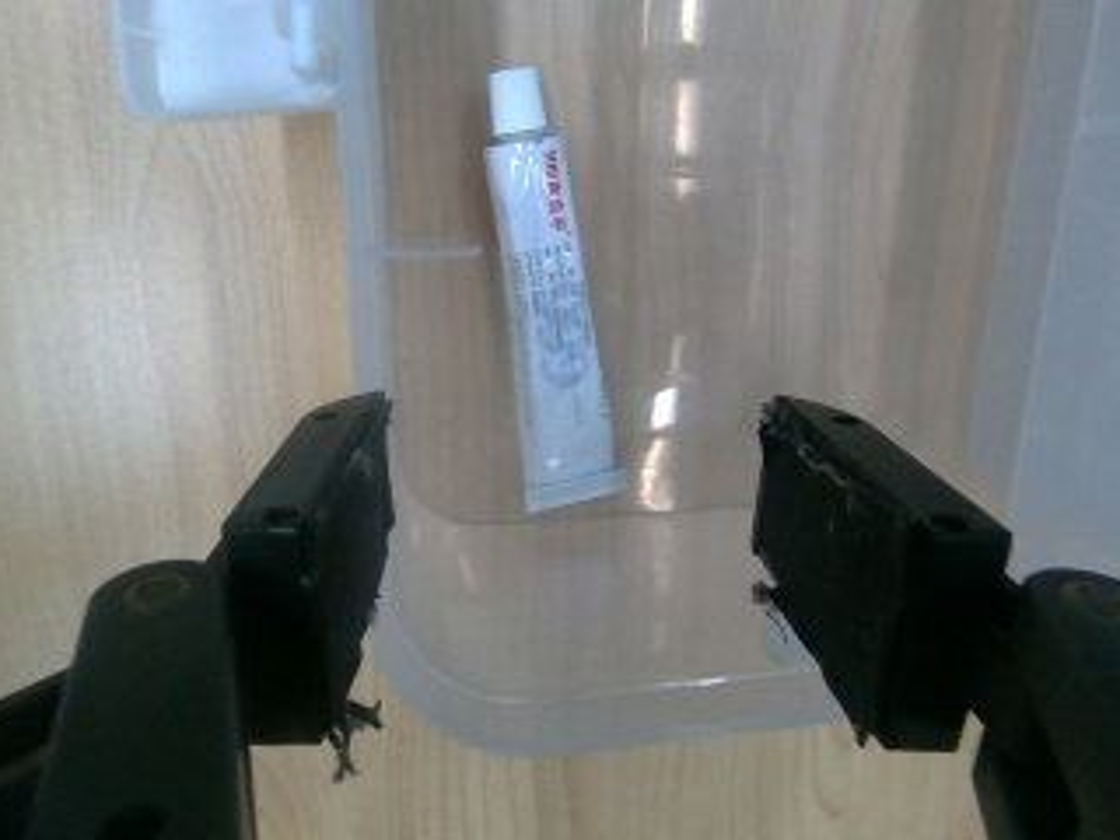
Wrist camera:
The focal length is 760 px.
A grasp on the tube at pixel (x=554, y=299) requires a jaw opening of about 0.9 inches.
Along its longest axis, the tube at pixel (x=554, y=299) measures 4.8 inches.
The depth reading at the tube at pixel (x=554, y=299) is 8.2 inches.
